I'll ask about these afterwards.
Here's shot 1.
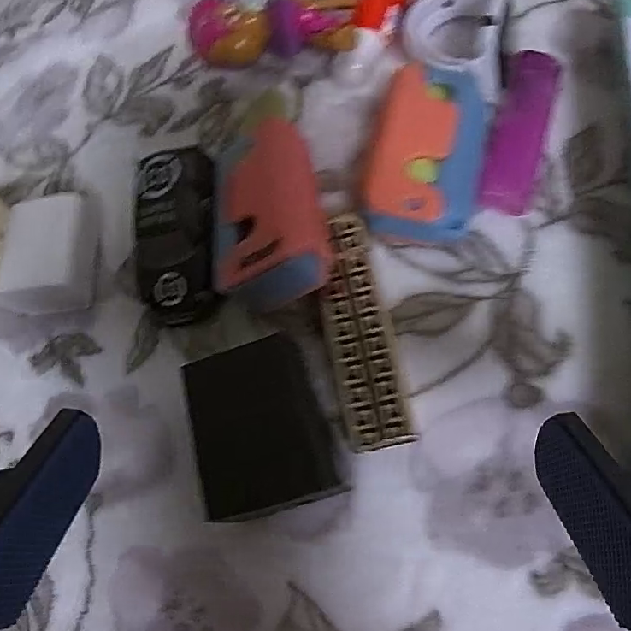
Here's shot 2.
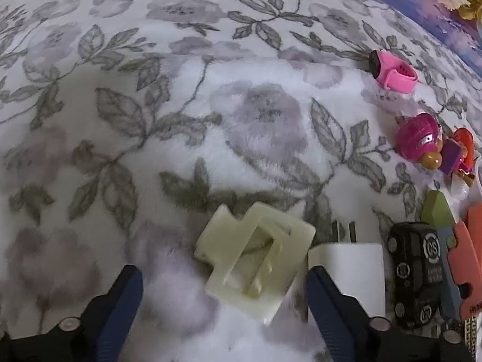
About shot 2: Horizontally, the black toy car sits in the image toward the right.
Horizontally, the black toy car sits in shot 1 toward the left.
